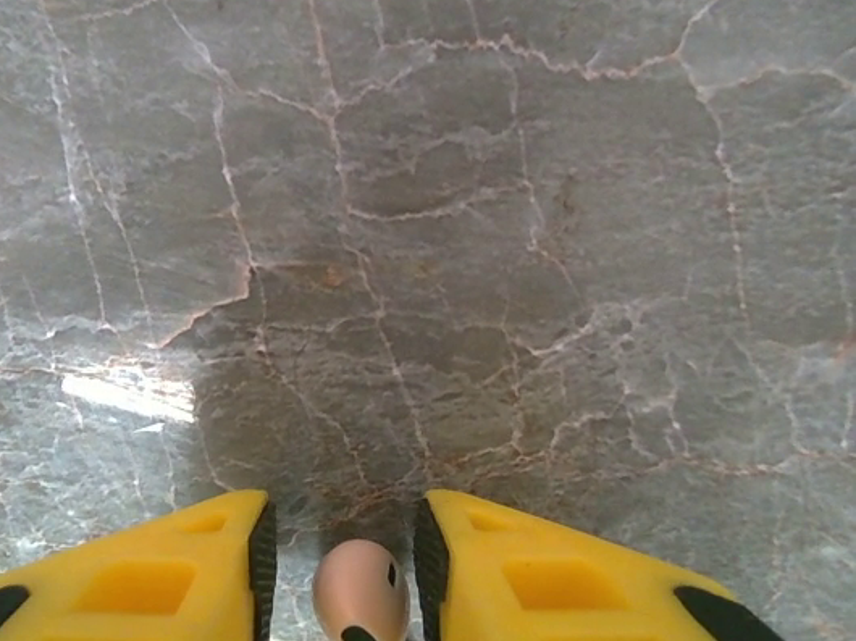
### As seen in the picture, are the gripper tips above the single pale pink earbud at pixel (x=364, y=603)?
Yes.

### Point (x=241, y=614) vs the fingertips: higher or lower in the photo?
Lower.

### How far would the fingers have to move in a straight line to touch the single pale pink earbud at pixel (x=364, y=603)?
1.2 cm.

